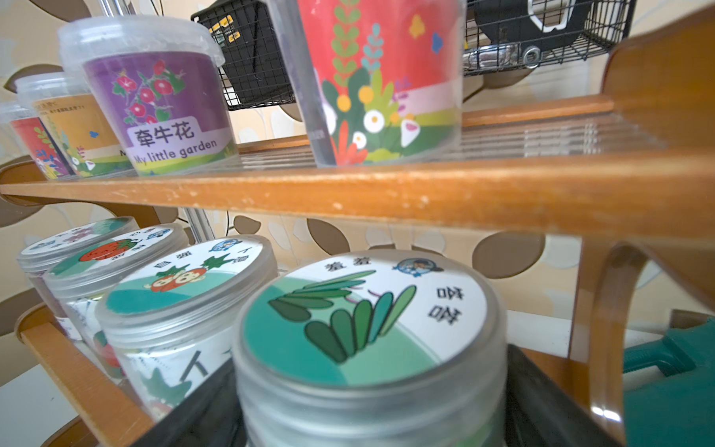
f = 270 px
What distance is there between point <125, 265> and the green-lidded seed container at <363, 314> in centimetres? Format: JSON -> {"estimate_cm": 20}
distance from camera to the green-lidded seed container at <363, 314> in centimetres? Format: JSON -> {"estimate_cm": 7}
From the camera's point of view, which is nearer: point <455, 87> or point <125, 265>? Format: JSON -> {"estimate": "point <455, 87>"}
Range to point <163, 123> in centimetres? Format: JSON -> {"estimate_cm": 14}
